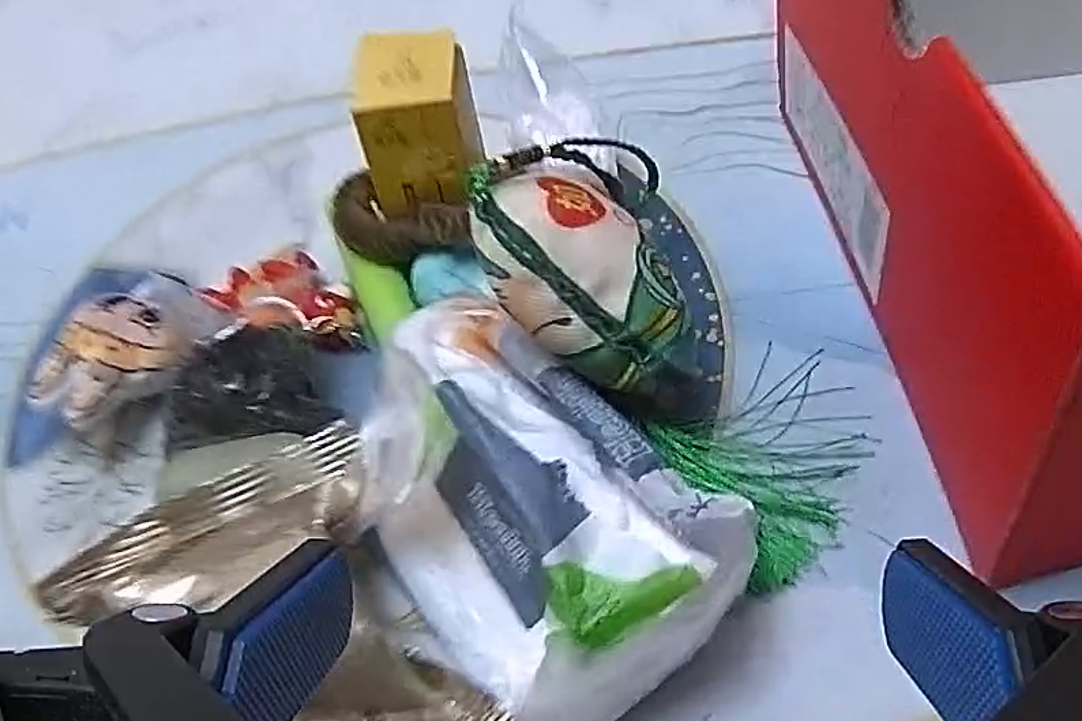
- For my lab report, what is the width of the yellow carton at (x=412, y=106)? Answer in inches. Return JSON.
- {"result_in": 1.4}
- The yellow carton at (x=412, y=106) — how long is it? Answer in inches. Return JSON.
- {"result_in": 2.1}
